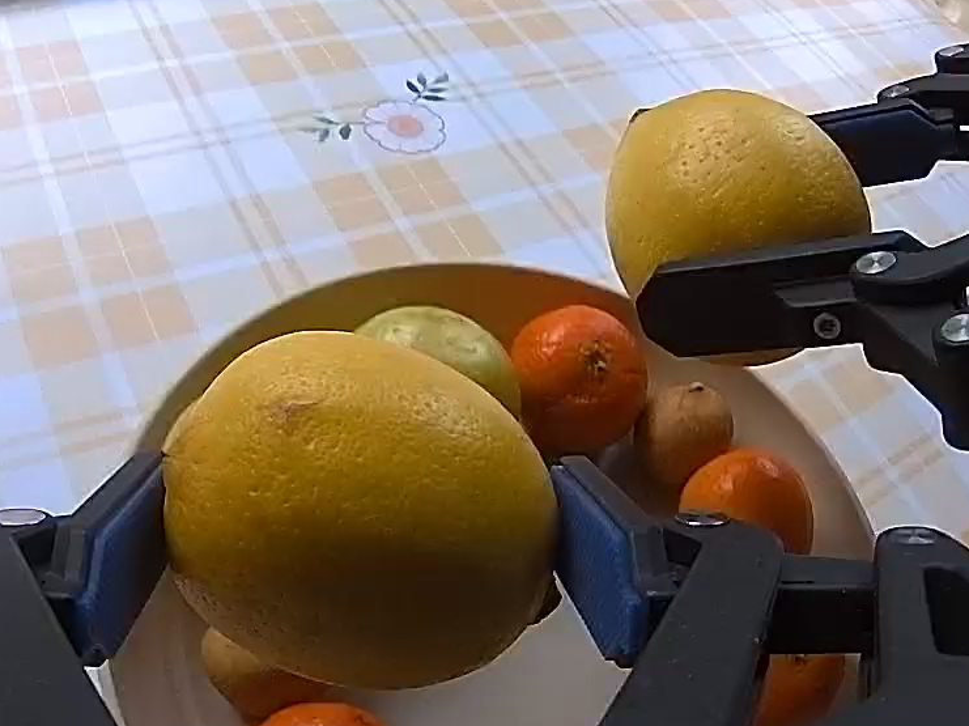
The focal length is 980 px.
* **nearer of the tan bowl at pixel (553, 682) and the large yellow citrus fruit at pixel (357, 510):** the large yellow citrus fruit
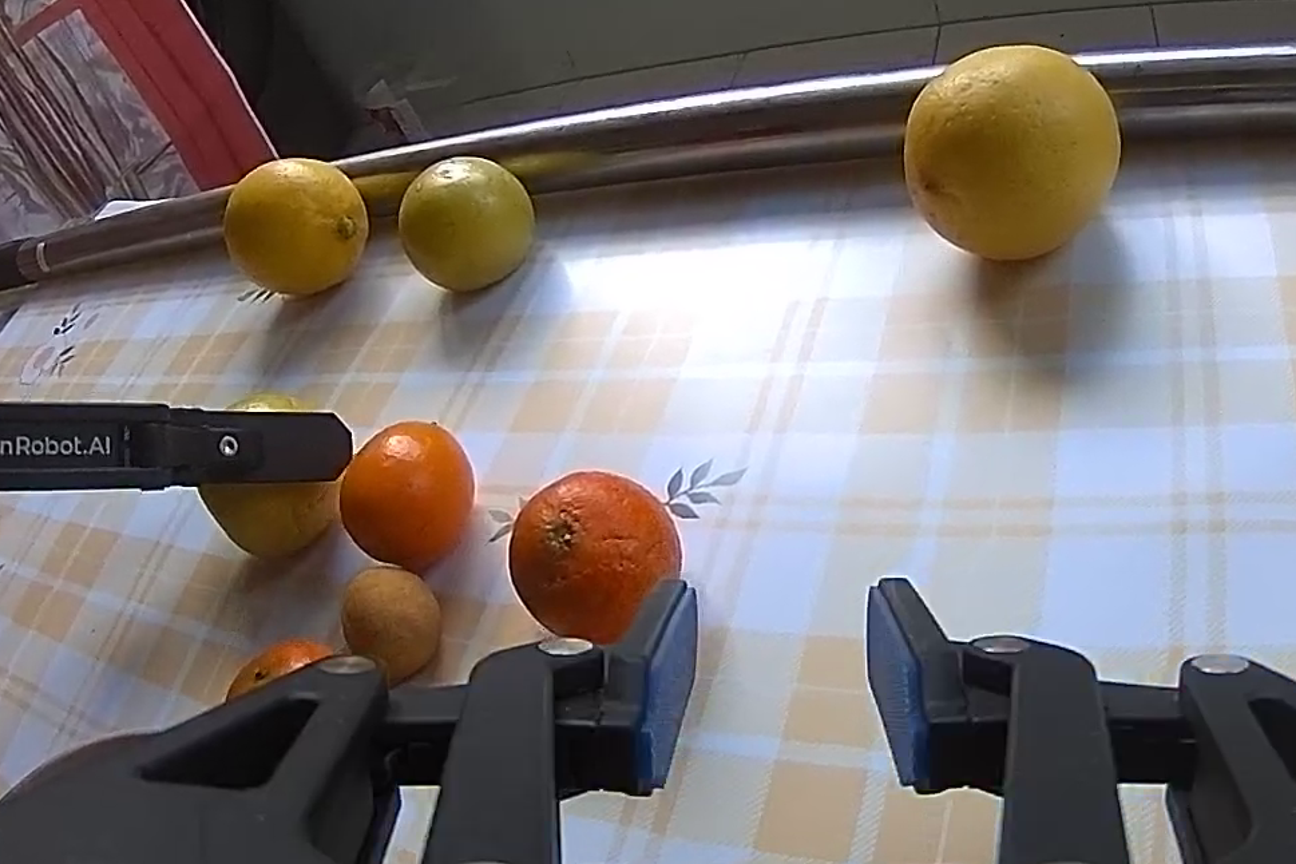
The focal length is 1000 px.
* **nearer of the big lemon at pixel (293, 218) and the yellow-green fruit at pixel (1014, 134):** the yellow-green fruit
